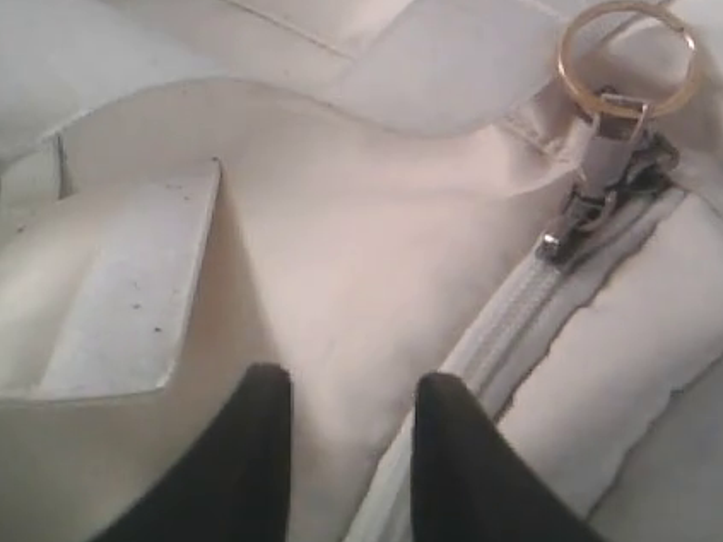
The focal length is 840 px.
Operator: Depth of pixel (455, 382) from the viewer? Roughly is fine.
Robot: That's 0.12 m.
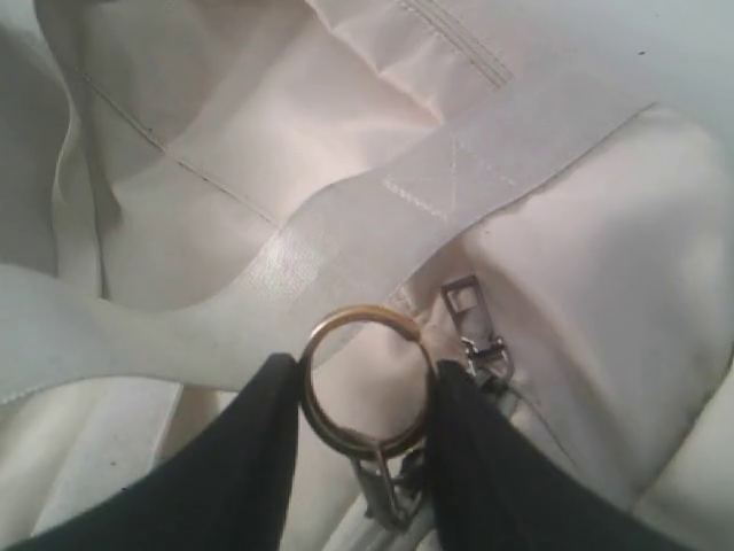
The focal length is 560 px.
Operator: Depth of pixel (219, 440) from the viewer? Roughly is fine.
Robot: That's 0.08 m.
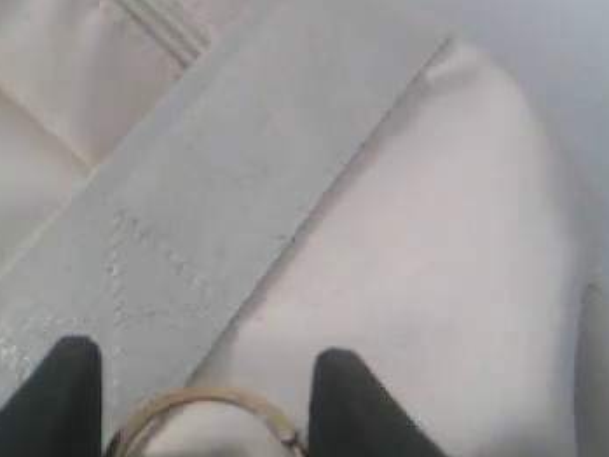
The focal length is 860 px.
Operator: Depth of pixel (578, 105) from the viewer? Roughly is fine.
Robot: That's 0.26 m.
